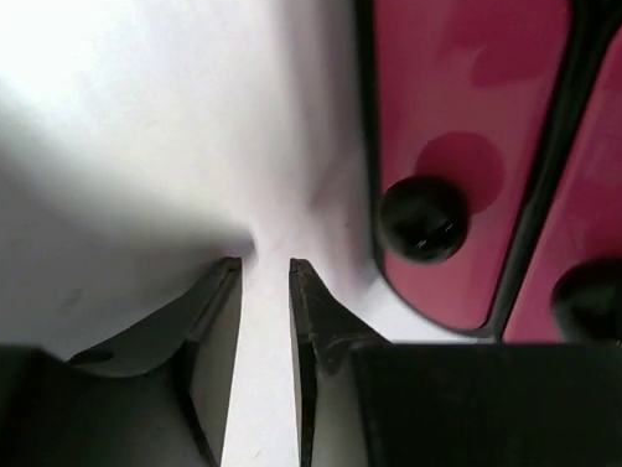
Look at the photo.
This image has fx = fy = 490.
in the picture how much farther away the point at [504, 102] is than the point at [174, 456]
Round it.
approx. 0.05m
When you look at this picture and think about how far things are from the camera, which would you say is nearer, the point at [483, 52] or the lowest knob at [424, 218]?
the point at [483, 52]
Distance of the point at [566, 244] from the lens? Round it.
approx. 0.14m
I'm checking: the point at [161, 193] further than 0.047m from the camera? (yes/no)
yes
Using depth, how far is the lowest knob at [424, 218] from the point at [161, 193]? Round it.
approx. 0.08m
